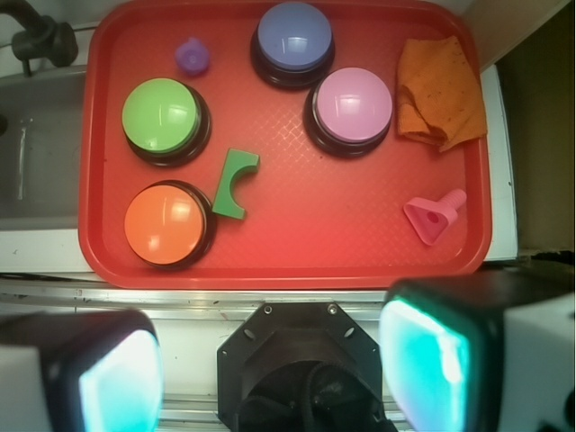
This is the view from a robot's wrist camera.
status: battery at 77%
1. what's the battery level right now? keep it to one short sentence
the battery is at 77%.
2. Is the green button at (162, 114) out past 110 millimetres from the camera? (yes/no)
Yes.
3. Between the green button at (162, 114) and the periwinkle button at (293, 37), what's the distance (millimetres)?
About 139 millimetres.
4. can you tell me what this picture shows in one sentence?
a robot's gripper view of several colorful push buttons, a few small plastic pieces and an orange cloth.
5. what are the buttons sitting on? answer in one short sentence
they're sitting on a red tray.
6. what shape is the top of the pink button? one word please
round
